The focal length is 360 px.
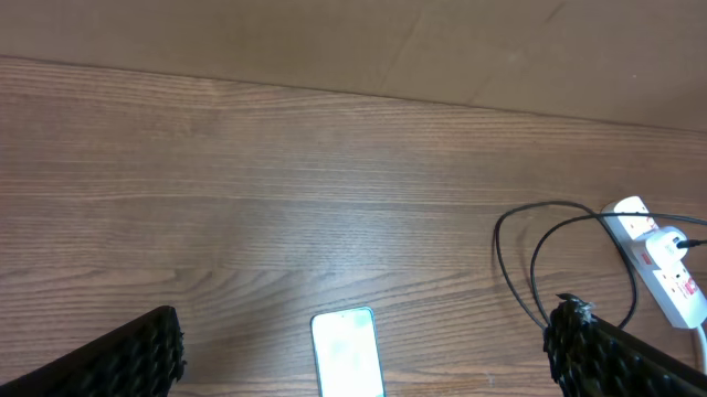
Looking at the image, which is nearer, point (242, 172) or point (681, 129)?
point (242, 172)

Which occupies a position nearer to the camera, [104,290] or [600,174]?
[104,290]

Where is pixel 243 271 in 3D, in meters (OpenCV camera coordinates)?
(-0.134, 0.088, 0.431)

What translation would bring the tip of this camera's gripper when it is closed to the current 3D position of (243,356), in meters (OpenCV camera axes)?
(-0.126, 0.146, 0.313)

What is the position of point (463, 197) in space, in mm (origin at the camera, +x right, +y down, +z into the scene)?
(158, -2, 522)

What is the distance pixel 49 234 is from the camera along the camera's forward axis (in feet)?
1.302

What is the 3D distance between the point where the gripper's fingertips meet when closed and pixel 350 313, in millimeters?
359

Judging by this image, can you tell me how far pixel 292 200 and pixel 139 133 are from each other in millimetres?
206

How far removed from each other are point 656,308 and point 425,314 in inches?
15.06

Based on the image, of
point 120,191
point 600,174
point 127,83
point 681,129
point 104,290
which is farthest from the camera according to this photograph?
point 681,129

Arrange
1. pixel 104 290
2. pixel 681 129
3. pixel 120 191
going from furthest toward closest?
pixel 681 129 > pixel 120 191 > pixel 104 290

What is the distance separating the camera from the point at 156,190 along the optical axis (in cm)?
43.3

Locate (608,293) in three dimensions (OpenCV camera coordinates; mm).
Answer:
(382, 143, 536)

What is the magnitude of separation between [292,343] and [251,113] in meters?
0.301

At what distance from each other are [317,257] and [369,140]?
0.593 feet

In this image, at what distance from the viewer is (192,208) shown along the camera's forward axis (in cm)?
43.7

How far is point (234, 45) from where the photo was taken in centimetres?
42.7

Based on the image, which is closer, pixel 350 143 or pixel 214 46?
pixel 214 46

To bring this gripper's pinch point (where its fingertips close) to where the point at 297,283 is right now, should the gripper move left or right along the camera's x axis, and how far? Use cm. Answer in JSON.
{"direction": "left", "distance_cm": 6.9}

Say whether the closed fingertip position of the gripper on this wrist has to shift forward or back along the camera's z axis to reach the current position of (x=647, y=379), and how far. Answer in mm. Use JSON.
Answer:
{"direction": "back", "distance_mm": 29}

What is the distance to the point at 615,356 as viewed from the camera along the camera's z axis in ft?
0.240

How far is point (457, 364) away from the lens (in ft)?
1.505

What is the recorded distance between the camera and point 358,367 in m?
0.425

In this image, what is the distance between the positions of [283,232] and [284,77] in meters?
0.209

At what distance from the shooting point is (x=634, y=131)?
632 mm

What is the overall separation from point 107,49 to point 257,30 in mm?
189

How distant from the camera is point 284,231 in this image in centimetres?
45.4
